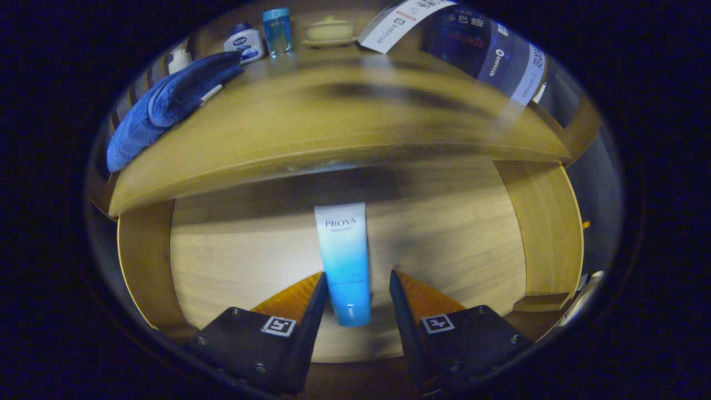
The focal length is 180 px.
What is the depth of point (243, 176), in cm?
6.3
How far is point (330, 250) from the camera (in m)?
0.150
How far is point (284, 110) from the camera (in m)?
0.075
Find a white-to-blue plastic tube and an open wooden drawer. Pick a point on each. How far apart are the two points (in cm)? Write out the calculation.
White-to-blue plastic tube: at (344, 261), depth: about 14.7 cm
Open wooden drawer: at (222, 261), depth: about 15.4 cm
Offset in the image plane: about 14.4 cm
Depth offset = 15.4 - 14.7 = 0.7 cm
Distance = sqrt(offset in the image plane^2 + depth offset^2) = sqrt(14.4^2 + 0.7^2) = 14.4 cm
